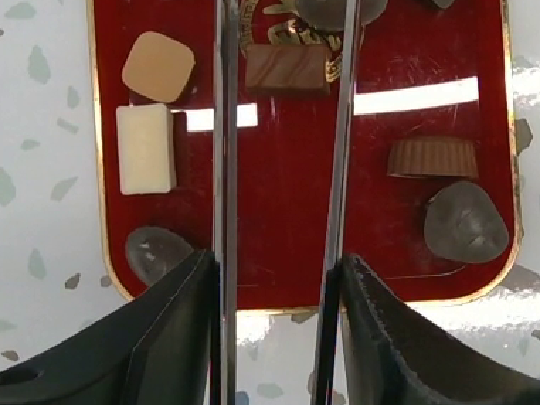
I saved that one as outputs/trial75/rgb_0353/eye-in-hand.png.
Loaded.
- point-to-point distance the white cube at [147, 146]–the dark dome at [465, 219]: 0.130 metres
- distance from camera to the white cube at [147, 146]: 0.227 metres
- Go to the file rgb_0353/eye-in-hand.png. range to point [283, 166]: 0.238 metres
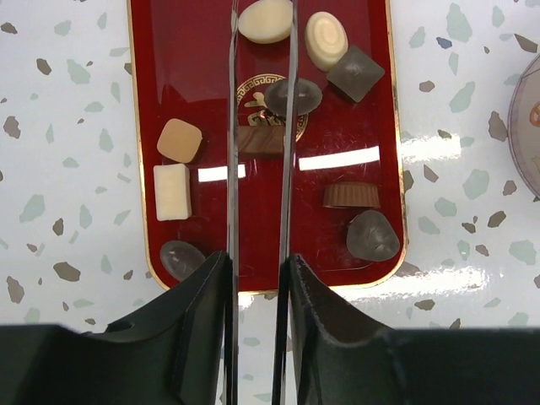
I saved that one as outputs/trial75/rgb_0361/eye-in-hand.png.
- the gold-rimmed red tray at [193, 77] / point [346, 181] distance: 0.129 metres
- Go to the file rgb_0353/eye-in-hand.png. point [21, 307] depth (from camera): 0.259 metres
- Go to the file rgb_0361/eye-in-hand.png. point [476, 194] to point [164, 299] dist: 0.216 metres
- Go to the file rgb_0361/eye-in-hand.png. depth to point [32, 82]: 0.238 metres
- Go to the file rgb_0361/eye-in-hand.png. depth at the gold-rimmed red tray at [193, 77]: 0.230 metres
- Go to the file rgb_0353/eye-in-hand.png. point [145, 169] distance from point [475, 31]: 0.149 metres
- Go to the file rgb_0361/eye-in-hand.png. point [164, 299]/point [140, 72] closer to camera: point [164, 299]
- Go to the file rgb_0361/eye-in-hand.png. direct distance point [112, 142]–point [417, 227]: 0.223 metres
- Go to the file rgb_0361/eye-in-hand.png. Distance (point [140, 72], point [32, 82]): 0.090 metres
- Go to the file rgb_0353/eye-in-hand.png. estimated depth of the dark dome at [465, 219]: 0.210 metres
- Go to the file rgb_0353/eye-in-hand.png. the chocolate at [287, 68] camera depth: 0.219 metres
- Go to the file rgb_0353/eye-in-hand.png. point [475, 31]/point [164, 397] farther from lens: point [475, 31]
